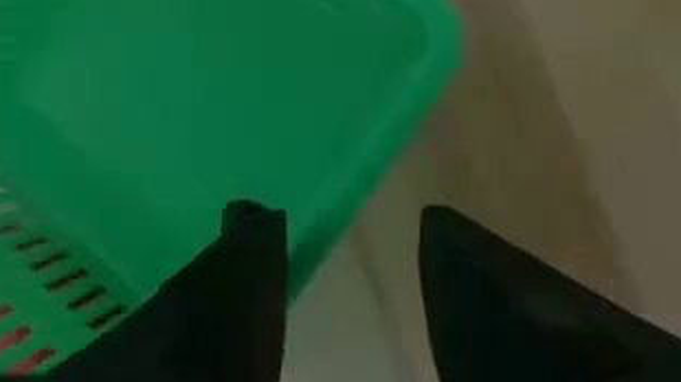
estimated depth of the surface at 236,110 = 0.167m
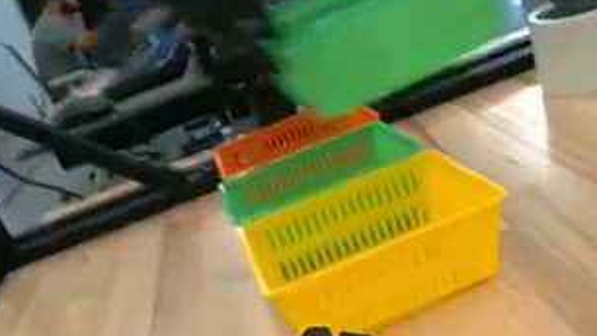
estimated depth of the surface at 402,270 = 0.363m
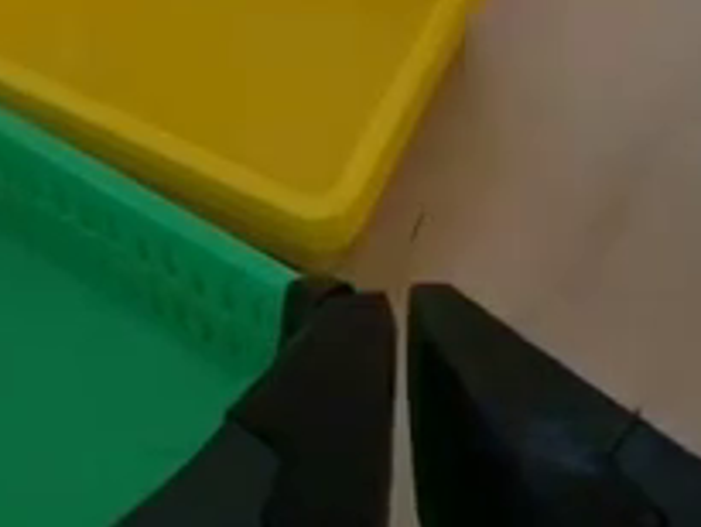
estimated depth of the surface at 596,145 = 0.306m
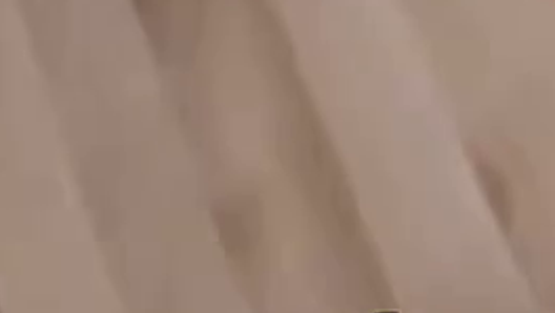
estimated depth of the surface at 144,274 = 0.260m
